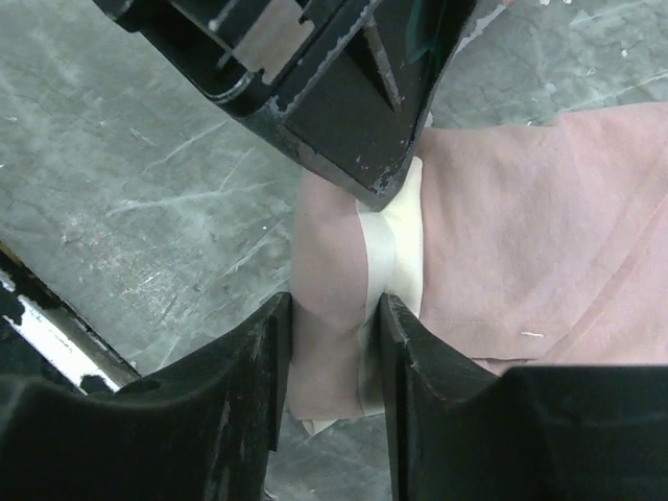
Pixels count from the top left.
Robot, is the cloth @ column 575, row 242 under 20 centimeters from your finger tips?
Yes

